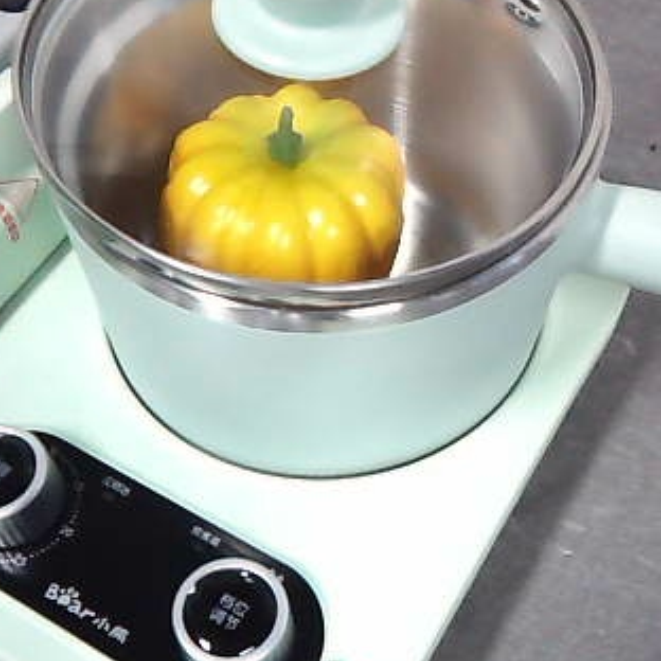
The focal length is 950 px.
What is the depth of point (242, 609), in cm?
26.5
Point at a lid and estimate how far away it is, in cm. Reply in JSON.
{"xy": [113, 115], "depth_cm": 28.5}
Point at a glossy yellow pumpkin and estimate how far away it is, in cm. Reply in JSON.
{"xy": [282, 189], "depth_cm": 28.8}
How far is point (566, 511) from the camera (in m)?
0.357
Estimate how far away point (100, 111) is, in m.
0.281
